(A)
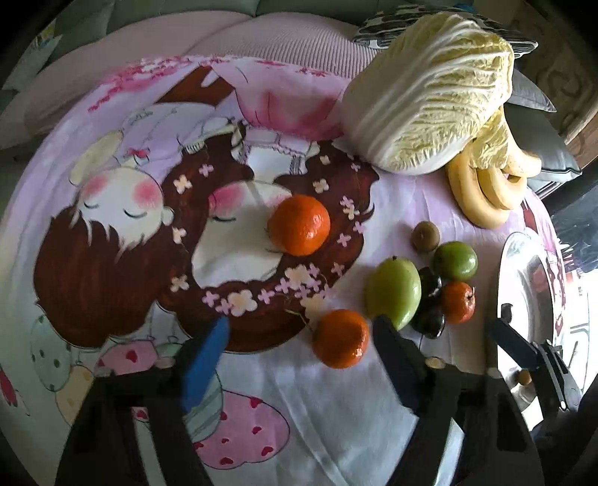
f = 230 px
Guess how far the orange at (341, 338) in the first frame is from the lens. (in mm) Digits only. 122
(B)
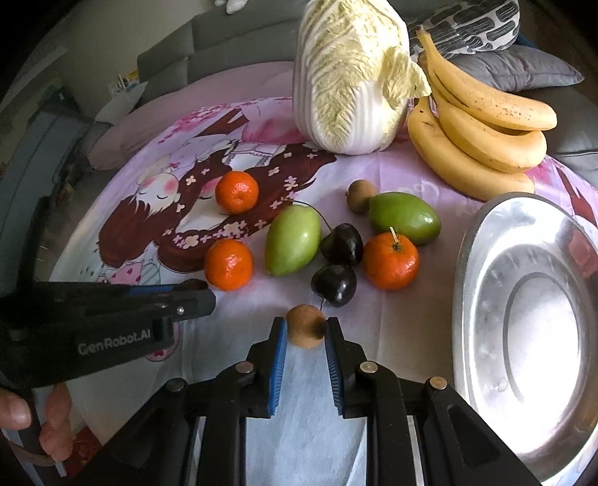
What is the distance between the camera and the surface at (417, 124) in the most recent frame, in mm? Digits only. 163
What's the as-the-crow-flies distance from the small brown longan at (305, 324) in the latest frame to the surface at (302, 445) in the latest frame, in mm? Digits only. 75
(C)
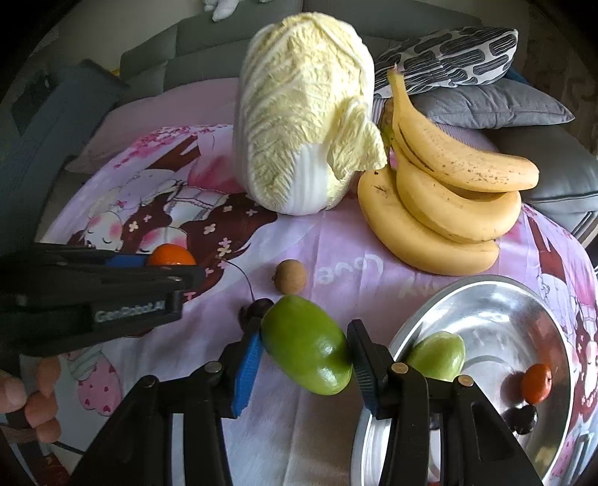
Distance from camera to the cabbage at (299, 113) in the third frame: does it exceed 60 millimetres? Yes
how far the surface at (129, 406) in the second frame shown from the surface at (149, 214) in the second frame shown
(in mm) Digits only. 218
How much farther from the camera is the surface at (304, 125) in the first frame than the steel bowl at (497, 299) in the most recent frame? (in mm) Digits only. 62
